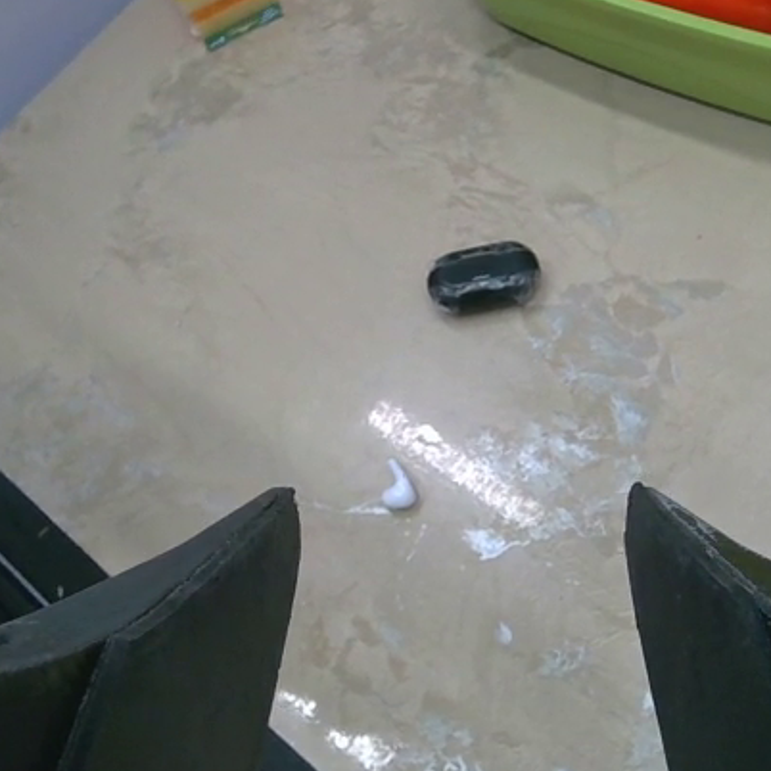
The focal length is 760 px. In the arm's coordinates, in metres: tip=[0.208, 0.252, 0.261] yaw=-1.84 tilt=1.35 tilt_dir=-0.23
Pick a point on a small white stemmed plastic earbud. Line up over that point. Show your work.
Small white stemmed plastic earbud: pixel (401, 495)
Spot straight below the gripper: (573, 675)
Offset right in the image ~ -0.086 m
Offset up in the image ~ 0.094 m
Image right, in the arm's axes = (cos(yaw), sin(yaw)) = (cos(-1.84), sin(-1.84)) = (-0.266, -0.964)
Image up, in the arm's axes = (-sin(yaw), cos(yaw)) = (0.964, -0.266)
Move = offset right * image right + offset up * image up = -0.086 * (-0.266, -0.964) + 0.094 * (0.964, -0.266) = (0.113, 0.058) m
Target = tip + move = (0.208, 0.252) + (0.113, 0.058) = (0.321, 0.310) m
Length of the move = sqrt(0.113**2 + 0.058**2) = 0.127 m
Lined up to begin with (within 0.02 m)? 0.127 >= 0.02, so no
